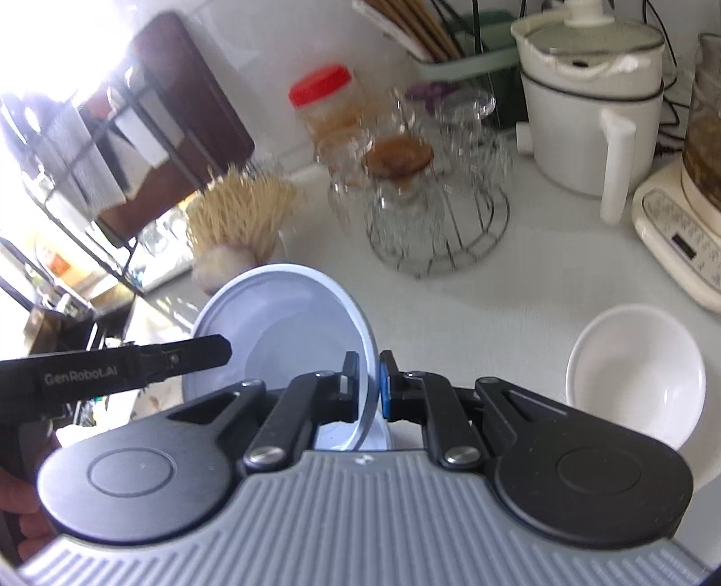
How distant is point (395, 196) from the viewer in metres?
0.272

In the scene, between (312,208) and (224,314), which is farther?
(312,208)

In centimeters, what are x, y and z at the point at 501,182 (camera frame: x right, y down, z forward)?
(16.3, -11.5, 36.4)

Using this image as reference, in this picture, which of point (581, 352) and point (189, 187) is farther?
point (189, 187)

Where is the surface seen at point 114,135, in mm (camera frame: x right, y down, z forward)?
(-339, -192, 319)

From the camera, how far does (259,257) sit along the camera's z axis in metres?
0.349

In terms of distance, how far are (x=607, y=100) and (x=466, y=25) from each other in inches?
8.82

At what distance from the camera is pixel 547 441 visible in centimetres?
5.4

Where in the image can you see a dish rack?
[129,101]

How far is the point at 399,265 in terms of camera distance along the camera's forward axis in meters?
0.368

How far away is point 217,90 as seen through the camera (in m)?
0.387

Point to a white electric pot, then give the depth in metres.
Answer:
[590, 104], 0.214 metres

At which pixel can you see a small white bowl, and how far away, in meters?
(636,374), 0.192 meters

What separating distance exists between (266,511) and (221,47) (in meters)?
0.537

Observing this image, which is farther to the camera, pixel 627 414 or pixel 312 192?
pixel 312 192

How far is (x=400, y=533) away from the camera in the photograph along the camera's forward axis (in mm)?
37

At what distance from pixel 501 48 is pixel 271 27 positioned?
0.314m

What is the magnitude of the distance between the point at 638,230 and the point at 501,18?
332mm

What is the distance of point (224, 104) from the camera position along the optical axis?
0.400 metres

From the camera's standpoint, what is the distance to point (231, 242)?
13.55 inches
